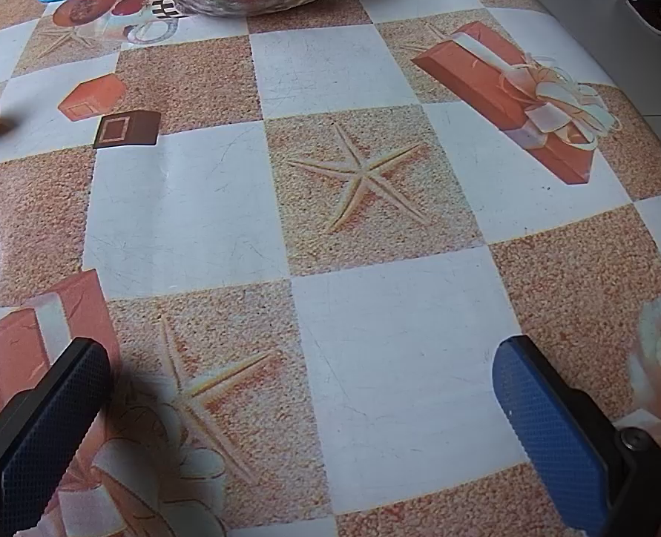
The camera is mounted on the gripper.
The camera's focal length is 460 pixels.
how far away is the spot at pixel (x=323, y=288) from the camera in this shot
0.127 meters

Can you see whether the spot at pixel (x=202, y=49) or the spot at pixel (x=12, y=184) is farther from the camera?
the spot at pixel (x=202, y=49)

Is the spot at pixel (x=464, y=466) less than 0.07 meters out from the lens?
no

Is the spot at pixel (x=80, y=132) at a shallower depth than the spot at pixel (x=248, y=60)?
yes

